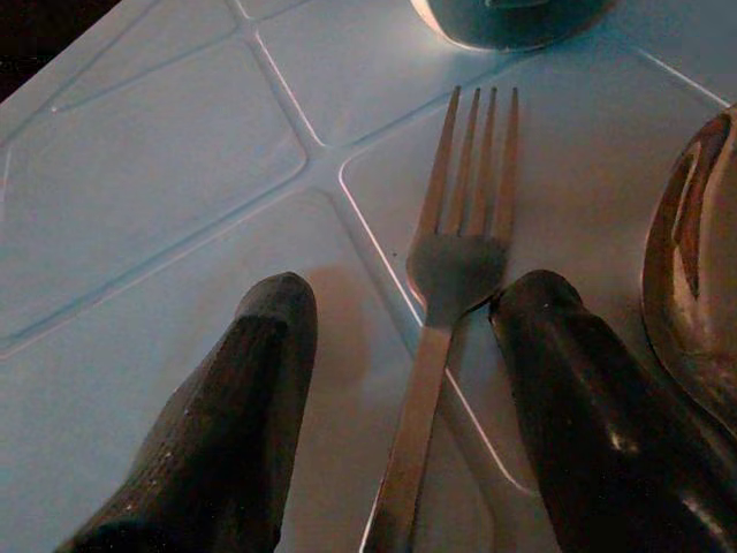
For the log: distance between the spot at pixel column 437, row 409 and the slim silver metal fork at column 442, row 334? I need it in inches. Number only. 0.7
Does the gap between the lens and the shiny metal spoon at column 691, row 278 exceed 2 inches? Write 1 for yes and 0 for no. 1
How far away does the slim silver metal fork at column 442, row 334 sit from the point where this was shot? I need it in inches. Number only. 4.1
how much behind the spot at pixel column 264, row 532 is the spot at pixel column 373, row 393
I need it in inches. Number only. 1.3
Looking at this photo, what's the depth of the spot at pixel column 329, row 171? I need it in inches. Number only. 5.6
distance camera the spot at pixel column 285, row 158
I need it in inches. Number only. 5.8
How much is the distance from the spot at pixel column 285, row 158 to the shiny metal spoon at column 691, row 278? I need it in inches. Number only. 4.5
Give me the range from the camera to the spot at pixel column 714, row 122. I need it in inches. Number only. 4.2
